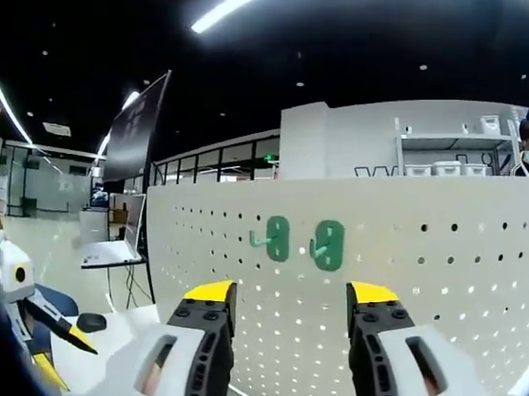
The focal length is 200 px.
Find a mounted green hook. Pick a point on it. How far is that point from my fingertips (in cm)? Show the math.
Where the fingertips would meet: pixel (304, 272), depth ≈ 12.8 cm
Mounted green hook: pixel (274, 241), depth ≈ 19.2 cm
Ahead = object depth - fingertip depth = 19.2 - 12.8 = 6.4 cm
Right of the fingertips ≈ -2.4 cm
Down from the fingertips ≈ -0.5 cm
Distance = √(ahead² + right² + down²) = √(6.4² + (-2.4)² + (-0.5)²) = 6.9 cm
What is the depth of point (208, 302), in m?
0.075
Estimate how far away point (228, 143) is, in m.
4.395
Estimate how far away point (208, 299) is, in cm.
7.8
